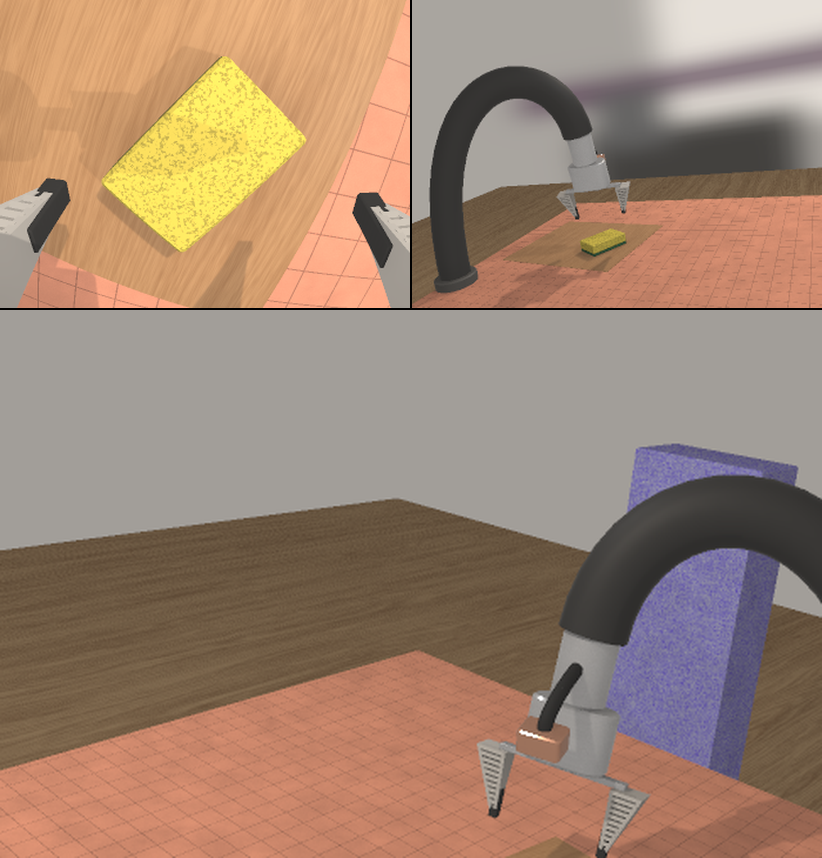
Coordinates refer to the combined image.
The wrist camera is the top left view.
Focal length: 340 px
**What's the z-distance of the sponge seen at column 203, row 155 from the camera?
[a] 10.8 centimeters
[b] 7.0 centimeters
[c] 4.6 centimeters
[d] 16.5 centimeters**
d

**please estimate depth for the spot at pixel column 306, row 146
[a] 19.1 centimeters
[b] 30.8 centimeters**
a

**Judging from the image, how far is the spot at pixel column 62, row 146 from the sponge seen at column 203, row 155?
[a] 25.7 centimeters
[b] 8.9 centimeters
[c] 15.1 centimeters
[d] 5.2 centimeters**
b

